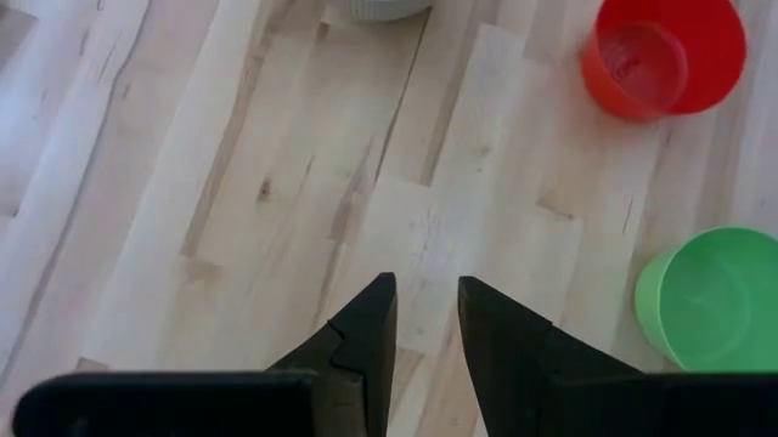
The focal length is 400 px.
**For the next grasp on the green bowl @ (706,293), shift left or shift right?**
right

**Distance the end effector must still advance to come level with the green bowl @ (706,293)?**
18.9 cm

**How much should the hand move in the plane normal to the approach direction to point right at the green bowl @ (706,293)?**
25.0 cm to the right; 10.9 cm down

